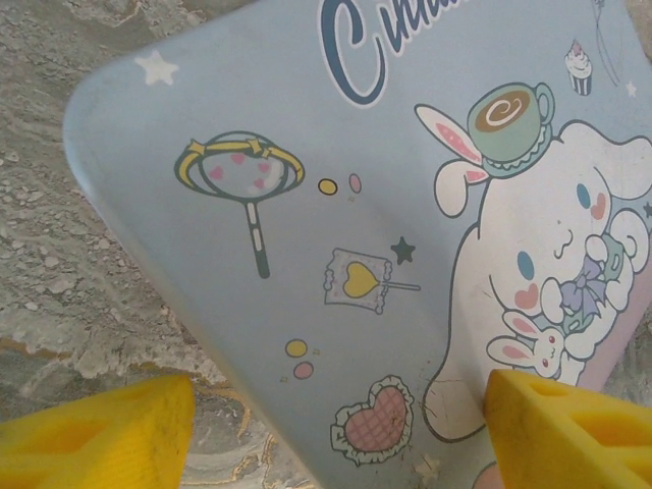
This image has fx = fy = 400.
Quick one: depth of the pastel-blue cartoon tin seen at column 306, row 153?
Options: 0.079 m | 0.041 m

0.079 m

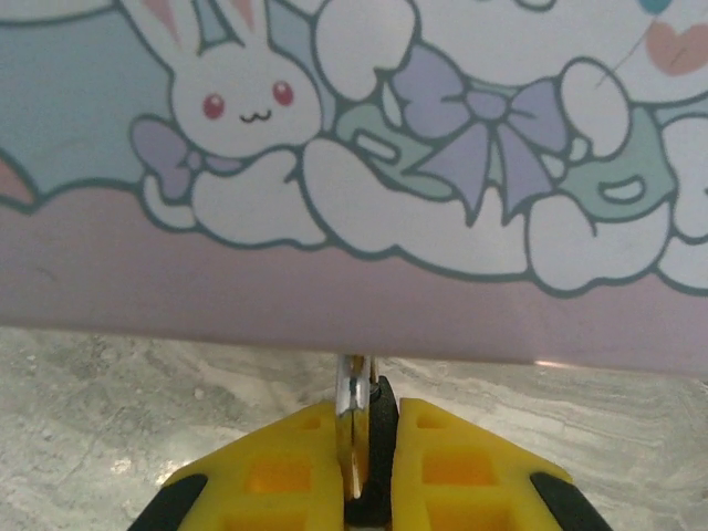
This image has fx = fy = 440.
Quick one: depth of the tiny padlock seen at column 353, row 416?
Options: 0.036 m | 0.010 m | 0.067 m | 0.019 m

0.067 m

